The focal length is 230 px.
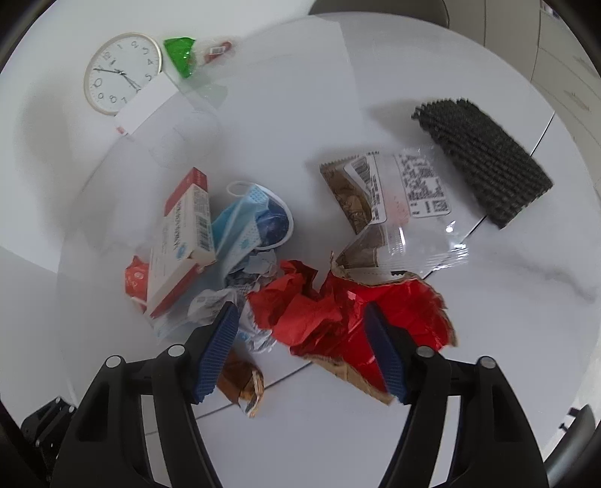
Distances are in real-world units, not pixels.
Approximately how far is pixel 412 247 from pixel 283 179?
13.7 cm

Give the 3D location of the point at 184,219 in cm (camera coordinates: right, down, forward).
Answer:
(-9.5, -2.3, 17.1)

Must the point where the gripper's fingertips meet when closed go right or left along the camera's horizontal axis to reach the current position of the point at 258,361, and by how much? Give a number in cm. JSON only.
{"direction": "left", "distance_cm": 3.4}

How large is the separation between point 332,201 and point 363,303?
102 mm

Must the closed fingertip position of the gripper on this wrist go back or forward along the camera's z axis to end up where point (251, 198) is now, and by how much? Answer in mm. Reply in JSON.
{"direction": "forward", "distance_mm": 25}

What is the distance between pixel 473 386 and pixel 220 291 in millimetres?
140

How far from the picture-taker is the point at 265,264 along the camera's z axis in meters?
0.135

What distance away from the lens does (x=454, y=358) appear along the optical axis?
0.119m

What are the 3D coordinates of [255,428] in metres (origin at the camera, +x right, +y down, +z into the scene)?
(-0.036, 0.145, 0.140)

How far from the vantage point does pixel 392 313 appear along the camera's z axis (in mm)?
110

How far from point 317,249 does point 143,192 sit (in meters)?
0.309

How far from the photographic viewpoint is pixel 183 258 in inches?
5.67

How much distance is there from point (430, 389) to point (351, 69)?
37.2 centimetres

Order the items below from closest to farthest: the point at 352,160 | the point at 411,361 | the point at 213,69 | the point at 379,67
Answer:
the point at 411,361 < the point at 352,160 < the point at 379,67 < the point at 213,69

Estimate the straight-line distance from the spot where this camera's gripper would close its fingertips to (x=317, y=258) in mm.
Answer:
56

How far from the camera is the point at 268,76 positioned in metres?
0.319

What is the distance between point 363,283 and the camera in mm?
114

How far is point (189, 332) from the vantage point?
0.187 m

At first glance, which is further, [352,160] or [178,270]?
[352,160]

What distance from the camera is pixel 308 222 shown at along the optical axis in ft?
0.624

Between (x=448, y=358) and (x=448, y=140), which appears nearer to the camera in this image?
(x=448, y=358)

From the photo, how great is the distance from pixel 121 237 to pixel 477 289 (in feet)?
1.460

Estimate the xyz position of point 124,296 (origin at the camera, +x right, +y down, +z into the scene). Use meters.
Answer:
(-0.236, 0.066, 0.239)

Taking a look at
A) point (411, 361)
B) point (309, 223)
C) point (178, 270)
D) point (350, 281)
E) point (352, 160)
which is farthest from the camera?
point (309, 223)

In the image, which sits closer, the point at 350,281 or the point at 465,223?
the point at 350,281

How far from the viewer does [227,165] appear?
0.825 ft

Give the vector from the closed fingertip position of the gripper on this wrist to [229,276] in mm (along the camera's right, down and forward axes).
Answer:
(-45, -18, 9)
